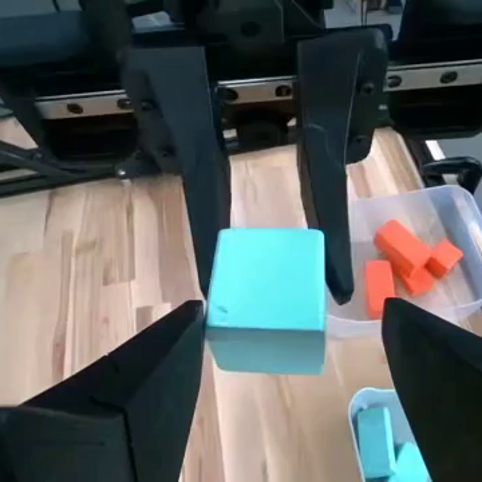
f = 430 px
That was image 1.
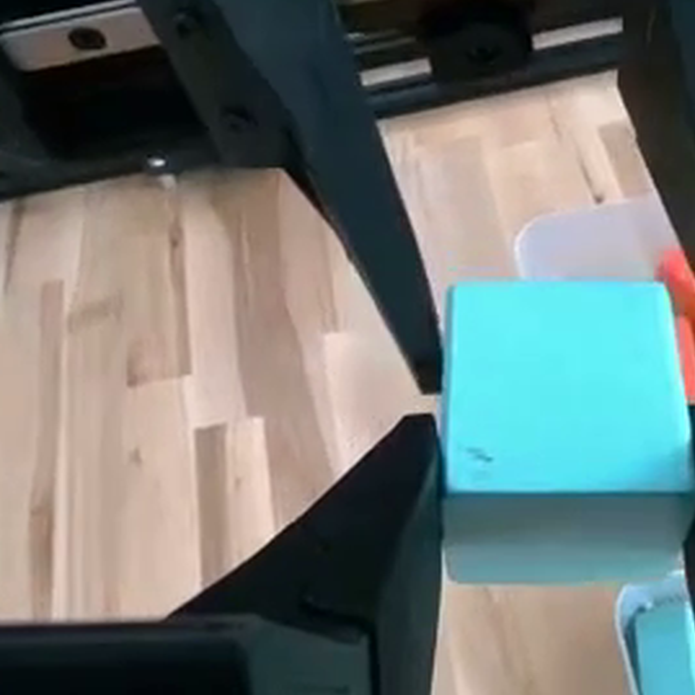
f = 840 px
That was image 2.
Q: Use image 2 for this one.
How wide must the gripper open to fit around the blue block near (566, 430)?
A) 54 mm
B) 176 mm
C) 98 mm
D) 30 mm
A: D) 30 mm
